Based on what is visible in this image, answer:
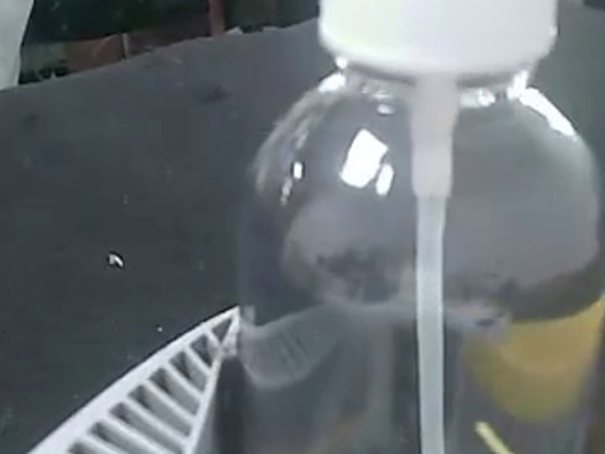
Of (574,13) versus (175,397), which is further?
(574,13)

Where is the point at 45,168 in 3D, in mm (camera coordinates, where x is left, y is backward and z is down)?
(89, -297, -21)

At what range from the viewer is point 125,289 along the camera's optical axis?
0.768 feet

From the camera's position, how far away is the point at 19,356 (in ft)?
0.693

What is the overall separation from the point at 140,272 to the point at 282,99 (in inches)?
5.13

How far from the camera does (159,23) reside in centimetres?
180.7

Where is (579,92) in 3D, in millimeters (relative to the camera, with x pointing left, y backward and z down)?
(-119, -352, -58)

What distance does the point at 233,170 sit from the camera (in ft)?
0.969

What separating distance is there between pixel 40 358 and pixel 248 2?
1720 mm

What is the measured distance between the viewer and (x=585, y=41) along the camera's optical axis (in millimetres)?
407

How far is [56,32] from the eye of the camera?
68.60 inches

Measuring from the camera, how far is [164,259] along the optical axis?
9.72 inches

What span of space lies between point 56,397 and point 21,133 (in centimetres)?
15.3

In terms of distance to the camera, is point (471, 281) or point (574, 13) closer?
point (471, 281)

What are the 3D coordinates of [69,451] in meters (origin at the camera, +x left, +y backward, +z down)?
(0.025, -0.095, 0.024)

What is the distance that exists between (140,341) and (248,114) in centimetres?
14.3

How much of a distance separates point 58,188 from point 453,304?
0.216 meters

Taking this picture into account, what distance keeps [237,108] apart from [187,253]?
4.23 inches

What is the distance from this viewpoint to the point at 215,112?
33.7 cm

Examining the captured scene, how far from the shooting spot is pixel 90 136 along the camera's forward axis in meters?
0.319
